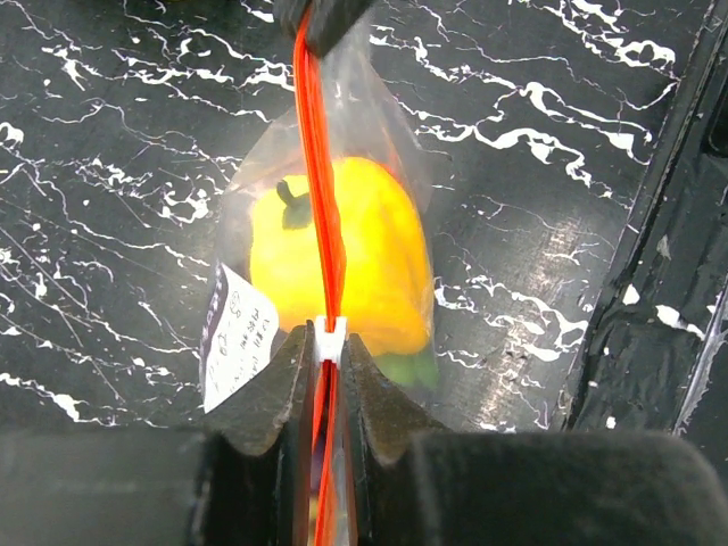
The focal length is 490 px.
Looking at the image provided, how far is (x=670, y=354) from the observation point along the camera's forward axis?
0.368m

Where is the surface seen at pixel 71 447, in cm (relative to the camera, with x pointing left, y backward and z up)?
(2.0, -3.2, -1.2)

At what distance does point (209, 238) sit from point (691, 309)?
372 mm

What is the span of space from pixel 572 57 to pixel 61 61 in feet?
1.467

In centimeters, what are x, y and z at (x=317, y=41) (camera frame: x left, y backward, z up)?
(1.2, -13.0, 6.1)

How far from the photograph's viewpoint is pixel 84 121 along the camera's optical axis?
421 mm

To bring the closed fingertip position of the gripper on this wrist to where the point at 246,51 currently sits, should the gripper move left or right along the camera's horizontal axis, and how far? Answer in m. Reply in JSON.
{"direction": "left", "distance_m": 0.092}

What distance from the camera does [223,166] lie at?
407mm

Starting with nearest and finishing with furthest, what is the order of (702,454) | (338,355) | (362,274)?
(338,355) < (362,274) < (702,454)

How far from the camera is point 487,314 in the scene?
377 millimetres

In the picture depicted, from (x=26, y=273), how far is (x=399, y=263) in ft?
1.199

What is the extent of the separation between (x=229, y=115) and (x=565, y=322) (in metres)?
0.319

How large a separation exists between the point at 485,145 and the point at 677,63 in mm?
166

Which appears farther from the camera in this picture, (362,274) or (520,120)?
(520,120)

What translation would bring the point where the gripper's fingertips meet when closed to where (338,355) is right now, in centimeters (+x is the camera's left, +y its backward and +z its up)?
(-0.4, 1.1, -0.3)

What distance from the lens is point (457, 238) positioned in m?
0.388

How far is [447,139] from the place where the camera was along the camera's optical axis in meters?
0.402

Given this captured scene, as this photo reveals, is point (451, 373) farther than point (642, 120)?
No

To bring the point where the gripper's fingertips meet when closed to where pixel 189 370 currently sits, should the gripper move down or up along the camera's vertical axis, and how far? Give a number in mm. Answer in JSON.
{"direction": "down", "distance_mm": 57}

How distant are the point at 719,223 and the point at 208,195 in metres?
0.398

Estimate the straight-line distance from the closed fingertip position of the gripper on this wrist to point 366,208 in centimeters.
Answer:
5.8

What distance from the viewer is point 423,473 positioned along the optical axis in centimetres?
3.3

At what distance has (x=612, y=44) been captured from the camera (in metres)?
0.409

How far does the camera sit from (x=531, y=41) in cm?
41.3

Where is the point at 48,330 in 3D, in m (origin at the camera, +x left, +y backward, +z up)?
(0.262, -0.390, -0.048)

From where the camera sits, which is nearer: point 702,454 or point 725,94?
point 702,454

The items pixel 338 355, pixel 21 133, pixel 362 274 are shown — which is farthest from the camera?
pixel 21 133
